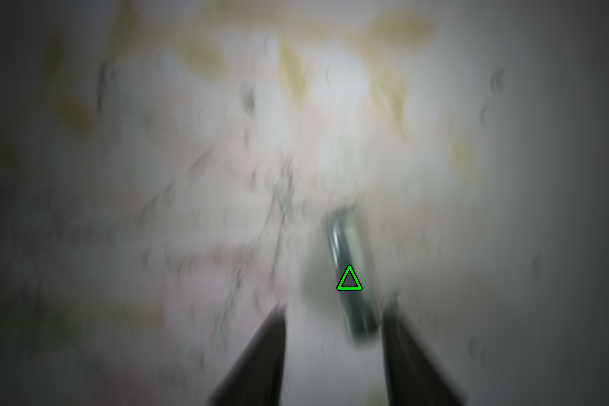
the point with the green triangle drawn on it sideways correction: Right: 0.7 centimeters
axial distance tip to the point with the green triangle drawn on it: 1.3 centimeters
